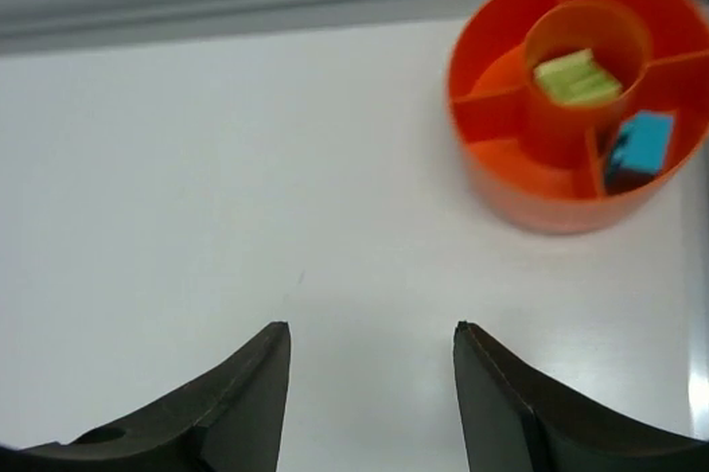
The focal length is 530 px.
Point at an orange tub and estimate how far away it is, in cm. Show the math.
Location: (537, 151)
Edges: (490, 1), (668, 179)
Apparent span = √((668 − 490)² + (179 − 1)²) = 252 px
Actual span ≈ 14.9 cm
Distance = focal length × actual span / apparent span = 530 × 14.9 / 252 = 31.3 cm
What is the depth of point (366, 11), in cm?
45.6
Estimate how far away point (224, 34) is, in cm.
47.6
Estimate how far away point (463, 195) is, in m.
0.392
